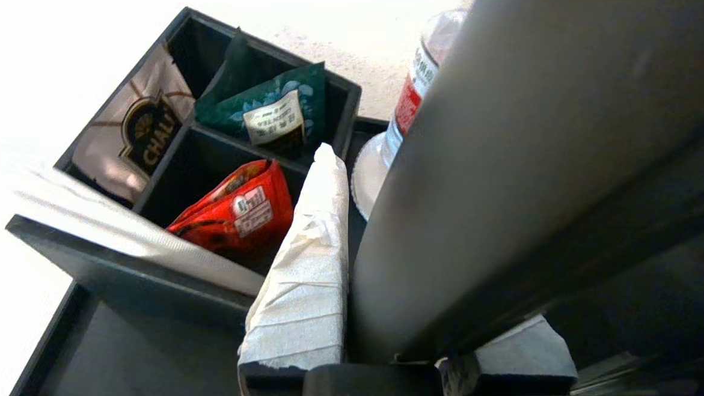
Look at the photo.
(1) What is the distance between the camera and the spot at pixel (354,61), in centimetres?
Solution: Roughly 33 cm
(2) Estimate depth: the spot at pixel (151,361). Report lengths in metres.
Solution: Roughly 0.20 m
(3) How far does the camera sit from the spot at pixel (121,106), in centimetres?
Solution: Roughly 19 cm
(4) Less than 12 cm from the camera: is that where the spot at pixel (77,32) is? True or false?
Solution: False
